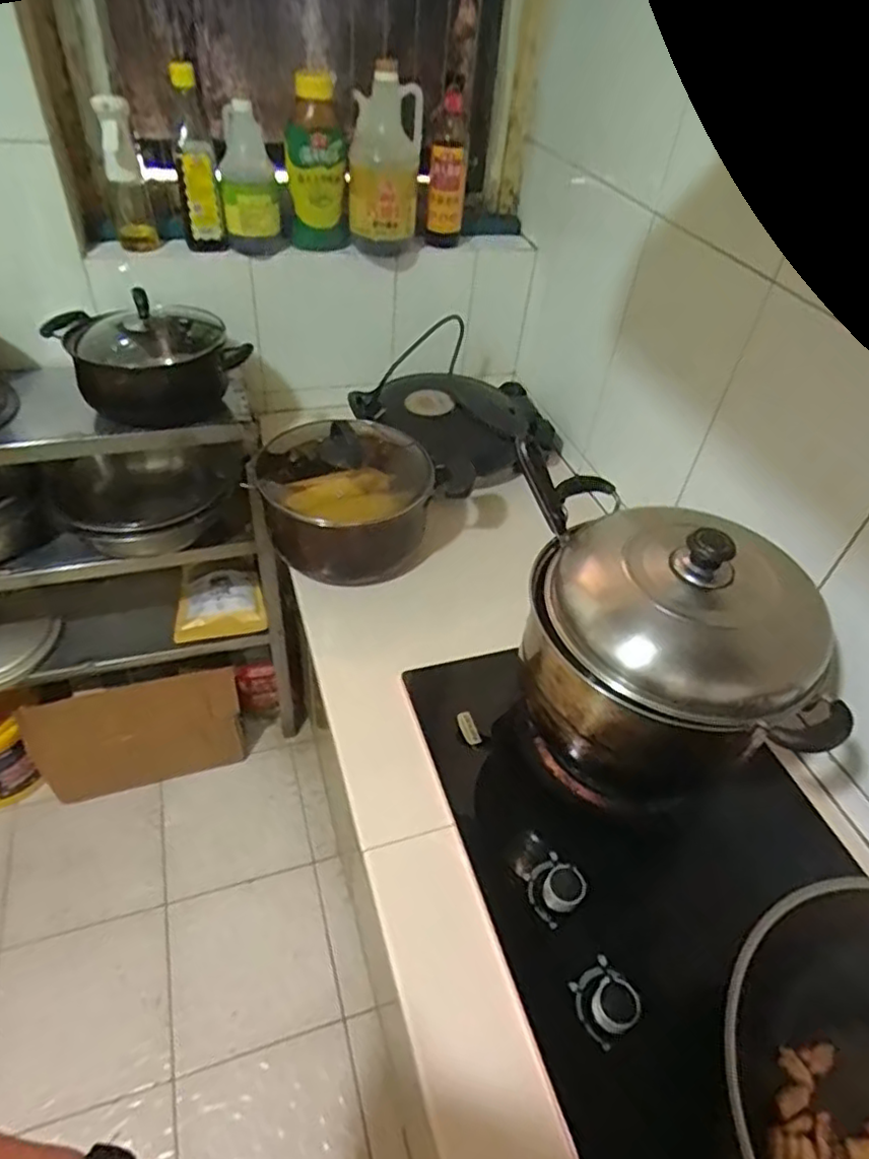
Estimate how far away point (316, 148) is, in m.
0.971
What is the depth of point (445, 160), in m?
1.046
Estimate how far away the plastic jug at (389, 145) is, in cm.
101.3
